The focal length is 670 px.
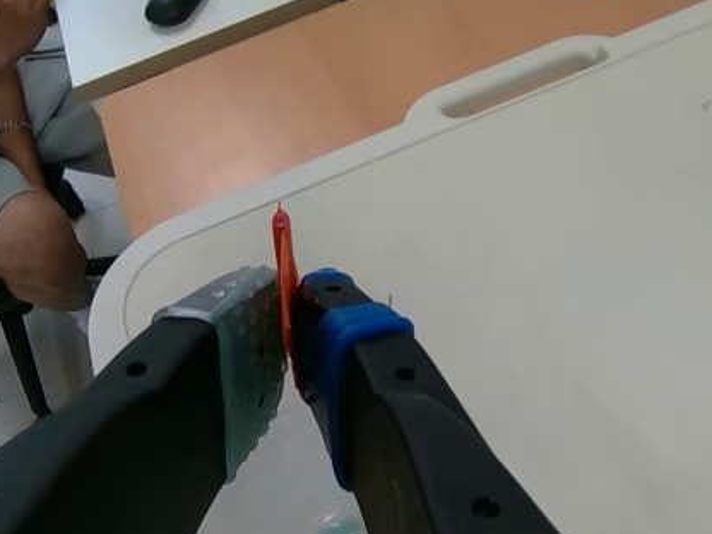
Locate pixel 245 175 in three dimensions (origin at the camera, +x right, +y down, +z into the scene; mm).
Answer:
(-112, -93, 683)

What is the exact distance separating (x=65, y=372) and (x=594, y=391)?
139.3 centimetres

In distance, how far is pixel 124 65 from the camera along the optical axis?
0.81 metres

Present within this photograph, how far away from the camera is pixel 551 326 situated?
298 mm

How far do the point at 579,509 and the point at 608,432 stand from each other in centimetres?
3.4

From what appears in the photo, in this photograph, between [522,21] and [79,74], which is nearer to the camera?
[522,21]

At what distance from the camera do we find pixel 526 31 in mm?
733

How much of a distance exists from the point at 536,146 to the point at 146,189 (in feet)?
1.52

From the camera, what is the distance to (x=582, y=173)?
0.34 metres

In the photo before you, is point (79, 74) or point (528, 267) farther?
point (79, 74)

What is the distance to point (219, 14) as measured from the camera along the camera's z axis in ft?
2.74

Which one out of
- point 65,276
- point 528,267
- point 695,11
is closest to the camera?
point 528,267

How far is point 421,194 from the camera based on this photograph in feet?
1.14

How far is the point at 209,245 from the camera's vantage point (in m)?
0.35

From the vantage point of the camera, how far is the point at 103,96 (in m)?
0.83

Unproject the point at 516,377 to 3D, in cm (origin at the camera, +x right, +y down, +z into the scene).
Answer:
(6.9, 4.7, 28.7)

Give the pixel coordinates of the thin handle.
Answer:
[281,259]

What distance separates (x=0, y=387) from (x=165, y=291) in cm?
136.2
